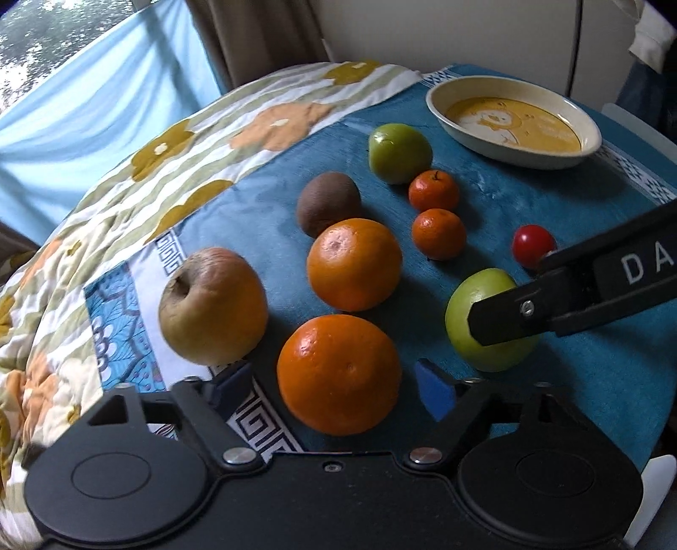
### Looking through the camera, how would the green apple at [400, 151] have to move, left/right, up/down and forward/back, to end up at the orange at [339, 371]?
A) 51 mm to the right / 148 mm up / 95 mm back
B) 51 mm to the right / 148 mm down / 95 mm back
C) 51 mm to the left / 148 mm up / 95 mm back
D) 51 mm to the left / 148 mm down / 95 mm back
D

### Does the orange at [339, 371] have a width larger than 30 mm?
A) No
B) Yes
B

### The kiwi at [330, 199] won't move. To reach it, does the orange at [339, 371] go up or down in the image?
A) down
B) up
B

### Is the kiwi at [330, 199] closer to the camera or farther from it than the orange at [339, 371]?
A) closer
B) farther
B

